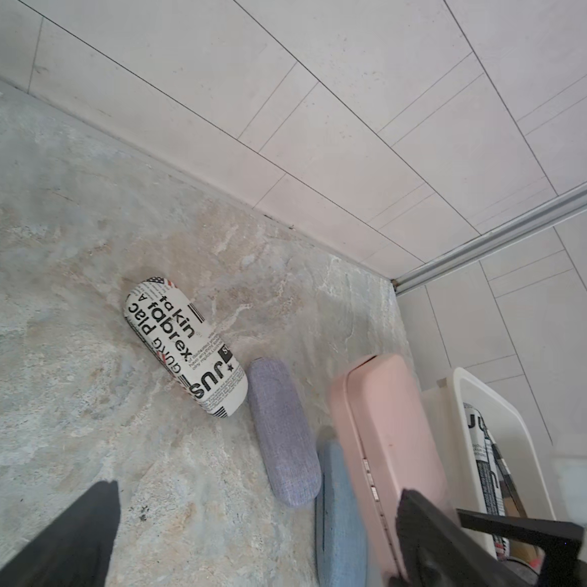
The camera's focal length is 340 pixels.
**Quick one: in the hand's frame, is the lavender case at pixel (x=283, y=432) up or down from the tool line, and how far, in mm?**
For the arm to point straight at the lavender case at pixel (x=283, y=432), its up/down shift in the gripper's own frame is 206 millimeters down.

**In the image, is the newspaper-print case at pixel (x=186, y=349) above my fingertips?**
Yes.

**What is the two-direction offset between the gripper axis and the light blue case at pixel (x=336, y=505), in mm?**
To center the light blue case at pixel (x=336, y=505) on the tool axis, the gripper moves 88 millimeters to the right and 292 millimeters down.

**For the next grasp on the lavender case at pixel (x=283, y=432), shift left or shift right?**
Easy: right.

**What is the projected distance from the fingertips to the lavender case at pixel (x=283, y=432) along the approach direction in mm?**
211 millimeters in the pointing direction.

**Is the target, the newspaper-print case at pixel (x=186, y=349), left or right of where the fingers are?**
From what I can see, left.

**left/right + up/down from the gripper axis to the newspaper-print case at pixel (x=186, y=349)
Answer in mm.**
Move the gripper 75 millimeters to the left and 106 millimeters down.

